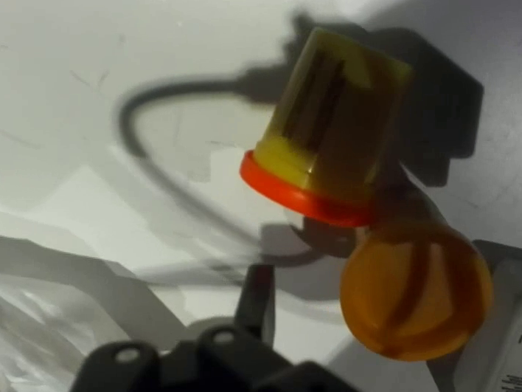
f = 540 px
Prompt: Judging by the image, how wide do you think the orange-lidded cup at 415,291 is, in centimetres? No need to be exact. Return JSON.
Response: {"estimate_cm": 5}

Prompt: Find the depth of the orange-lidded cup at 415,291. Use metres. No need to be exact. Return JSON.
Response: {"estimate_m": 0.19}

